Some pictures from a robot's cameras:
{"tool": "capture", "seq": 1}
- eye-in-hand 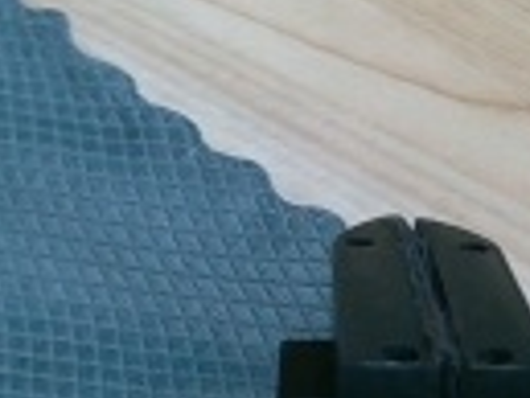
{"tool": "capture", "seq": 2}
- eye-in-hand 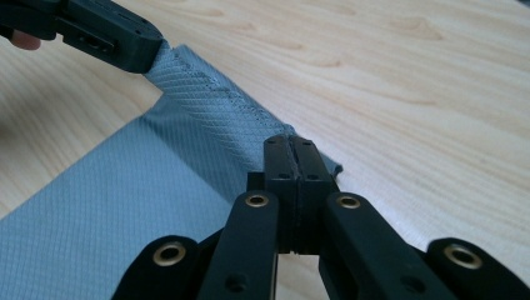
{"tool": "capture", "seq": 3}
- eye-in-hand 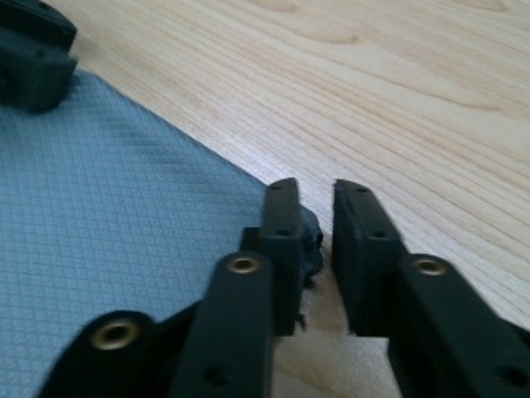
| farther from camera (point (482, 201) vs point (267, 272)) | point (482, 201) |
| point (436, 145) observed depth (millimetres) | 130 |
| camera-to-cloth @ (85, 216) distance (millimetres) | 118 |
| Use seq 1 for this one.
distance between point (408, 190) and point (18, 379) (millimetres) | 74 |
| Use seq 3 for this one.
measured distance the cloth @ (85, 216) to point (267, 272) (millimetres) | 79 |
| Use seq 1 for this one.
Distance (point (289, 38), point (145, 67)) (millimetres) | 28 |
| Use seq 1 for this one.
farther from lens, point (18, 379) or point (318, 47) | point (318, 47) |
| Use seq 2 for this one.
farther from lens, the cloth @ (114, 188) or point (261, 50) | point (261, 50) |
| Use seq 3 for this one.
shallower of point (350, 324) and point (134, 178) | point (350, 324) |
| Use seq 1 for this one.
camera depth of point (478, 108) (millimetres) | 171 |
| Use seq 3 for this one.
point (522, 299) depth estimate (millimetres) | 105 |
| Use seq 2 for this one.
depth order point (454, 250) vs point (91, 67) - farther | point (91, 67) |
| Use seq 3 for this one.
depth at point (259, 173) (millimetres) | 127 |
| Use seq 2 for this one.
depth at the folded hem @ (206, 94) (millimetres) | 137 |
